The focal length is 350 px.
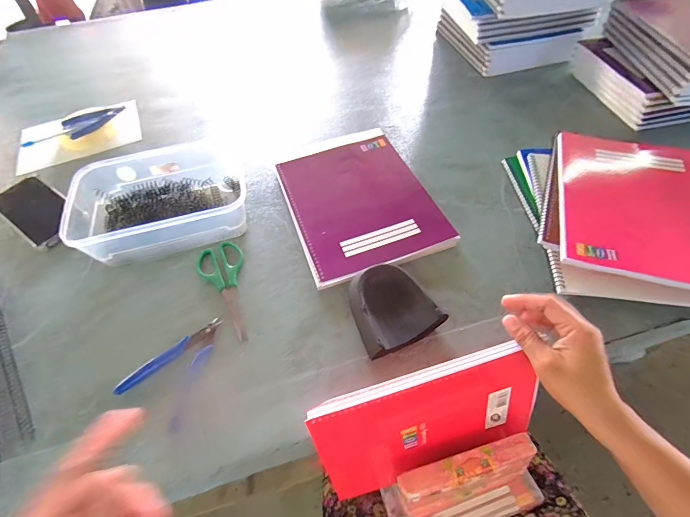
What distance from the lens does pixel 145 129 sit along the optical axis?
0.706 metres

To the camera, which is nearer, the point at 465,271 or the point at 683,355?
the point at 465,271

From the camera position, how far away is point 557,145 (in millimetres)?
528

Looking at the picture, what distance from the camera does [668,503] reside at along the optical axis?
0.277 meters

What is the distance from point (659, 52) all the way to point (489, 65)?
0.270 m

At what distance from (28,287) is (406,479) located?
1.794 ft

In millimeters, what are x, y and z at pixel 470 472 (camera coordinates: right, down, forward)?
(135, 230, 372)

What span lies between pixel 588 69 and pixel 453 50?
28.7 centimetres

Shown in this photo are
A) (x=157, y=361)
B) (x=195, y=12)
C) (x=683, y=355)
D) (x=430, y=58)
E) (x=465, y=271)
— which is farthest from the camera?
(x=683, y=355)

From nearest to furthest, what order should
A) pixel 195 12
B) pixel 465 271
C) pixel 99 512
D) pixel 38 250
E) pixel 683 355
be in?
1. pixel 99 512
2. pixel 465 271
3. pixel 38 250
4. pixel 195 12
5. pixel 683 355

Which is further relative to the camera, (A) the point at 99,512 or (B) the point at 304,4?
(B) the point at 304,4

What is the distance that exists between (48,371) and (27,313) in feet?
0.332

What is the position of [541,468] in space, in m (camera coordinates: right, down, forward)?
(0.260, 0.278, 0.459)

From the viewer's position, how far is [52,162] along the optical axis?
0.631 metres

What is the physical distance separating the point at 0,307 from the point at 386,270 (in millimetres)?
507

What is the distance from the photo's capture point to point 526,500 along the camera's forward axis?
41.8 centimetres

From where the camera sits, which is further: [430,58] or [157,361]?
[430,58]

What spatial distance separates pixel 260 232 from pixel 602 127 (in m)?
0.713

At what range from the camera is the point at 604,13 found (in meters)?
0.665

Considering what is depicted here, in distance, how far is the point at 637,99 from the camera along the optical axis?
571 millimetres

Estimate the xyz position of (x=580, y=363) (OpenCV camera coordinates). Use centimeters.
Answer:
(20.1, 9.0, 29.7)

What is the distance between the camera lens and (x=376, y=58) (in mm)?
1000

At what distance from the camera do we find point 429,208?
49.9cm
